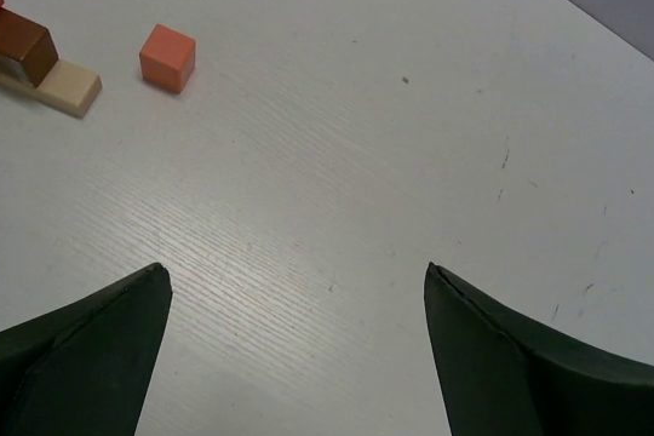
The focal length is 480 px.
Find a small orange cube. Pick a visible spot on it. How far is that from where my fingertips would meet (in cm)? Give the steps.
Where the fingertips would meet: pixel (296, 276), depth: about 14.9 cm
Small orange cube: pixel (166, 56), depth: about 32.7 cm
Forward = object depth - fingertip depth = 32.7 - 14.9 = 17.8 cm
Right of the fingertips: about -9.8 cm
Down from the fingertips: about -13.3 cm
Total distance = sqrt(forward^2 + right^2 + down^2) = sqrt(17.8^2 + (-9.8)^2 + (-13.3)^2) = 24.3 cm
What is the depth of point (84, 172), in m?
0.317
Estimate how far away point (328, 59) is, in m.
0.397
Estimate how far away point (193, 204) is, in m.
0.330
